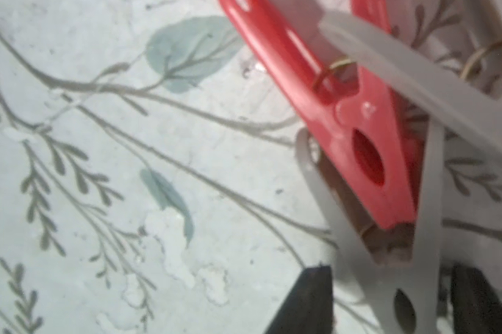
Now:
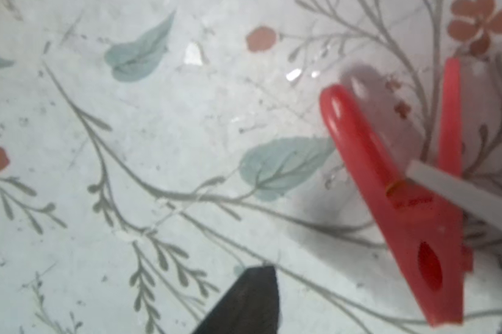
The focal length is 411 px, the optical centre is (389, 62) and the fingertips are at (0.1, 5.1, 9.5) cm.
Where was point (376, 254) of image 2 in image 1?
[298, 156]
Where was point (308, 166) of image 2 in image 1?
[224, 51]
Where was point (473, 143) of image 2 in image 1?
[408, 25]
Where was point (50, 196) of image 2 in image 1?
out of view
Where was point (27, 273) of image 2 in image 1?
out of view
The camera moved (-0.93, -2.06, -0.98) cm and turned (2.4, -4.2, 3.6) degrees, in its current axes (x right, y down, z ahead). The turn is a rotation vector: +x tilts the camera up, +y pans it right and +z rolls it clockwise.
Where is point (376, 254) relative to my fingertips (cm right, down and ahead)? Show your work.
Match in image 1: (298, 156)
Lens distortion: small, but non-square pixels can throw off triangulation
Depth ≈ 10.5 cm
Right of the camera ≈ -0.3 cm
Down from the camera ≈ 4.6 cm
From the fingertips = (right, down, depth) - fingertips = (-0.3, 4.6, 10.5) - (0.1, 5.1, 9.5) = (-0.4, -0.5, 1.0) cm
If I closed now, would that point be between the fingertips? maybe
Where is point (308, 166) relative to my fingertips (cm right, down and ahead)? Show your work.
Match in image 1: (224, 51)
Lens distortion: small, but non-square pixels can throw off triangulation
Depth ≈ 10.3 cm
Right of the camera ≈ -2.0 cm
Down from the camera ≈ 2.4 cm
From the fingertips = (right, down, depth) - fingertips = (-2.0, 2.4, 10.3) - (0.1, 5.1, 9.5) = (-2.1, -2.7, 0.8) cm
If I closed now, would that point be between the fingertips? no
